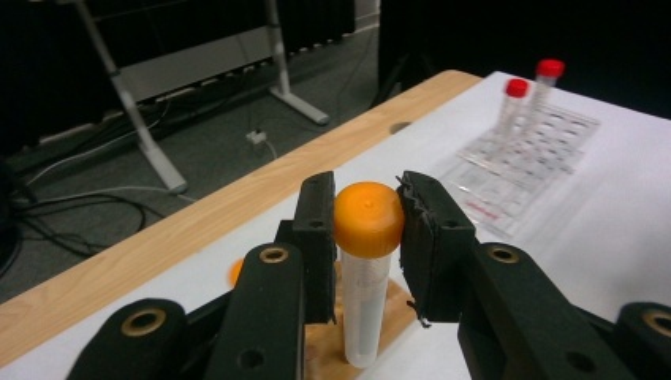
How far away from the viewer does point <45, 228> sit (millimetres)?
1291 mm.
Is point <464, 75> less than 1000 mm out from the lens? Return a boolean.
True
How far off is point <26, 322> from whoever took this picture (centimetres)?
32.9 cm.
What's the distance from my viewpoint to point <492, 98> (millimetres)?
565 mm.
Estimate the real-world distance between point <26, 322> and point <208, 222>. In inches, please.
7.5 in.
